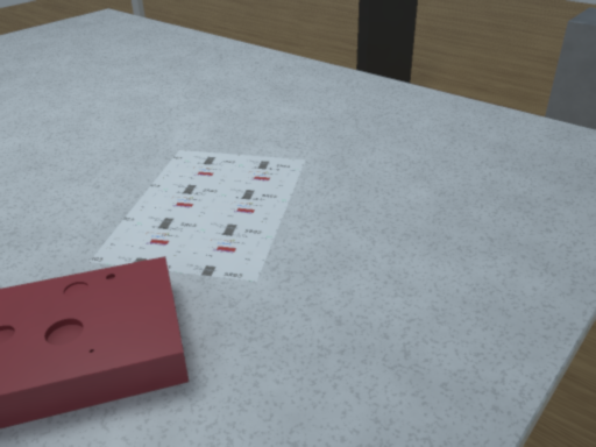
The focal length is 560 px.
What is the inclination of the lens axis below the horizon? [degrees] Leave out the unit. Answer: 35
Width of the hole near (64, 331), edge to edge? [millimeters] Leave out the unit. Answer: 35
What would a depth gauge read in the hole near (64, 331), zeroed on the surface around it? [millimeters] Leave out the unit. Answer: 8
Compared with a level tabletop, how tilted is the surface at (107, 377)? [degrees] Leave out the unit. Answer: 90
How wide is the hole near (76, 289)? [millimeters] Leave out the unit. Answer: 25
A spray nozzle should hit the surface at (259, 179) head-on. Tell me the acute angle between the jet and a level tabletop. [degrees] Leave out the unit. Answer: 90
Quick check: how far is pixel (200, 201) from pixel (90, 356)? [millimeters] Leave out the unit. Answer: 326
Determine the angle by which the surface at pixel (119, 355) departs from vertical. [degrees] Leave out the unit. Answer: 90
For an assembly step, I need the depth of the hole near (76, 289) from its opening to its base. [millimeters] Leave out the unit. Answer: 3
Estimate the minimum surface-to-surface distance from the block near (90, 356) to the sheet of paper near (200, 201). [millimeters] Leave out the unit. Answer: 21
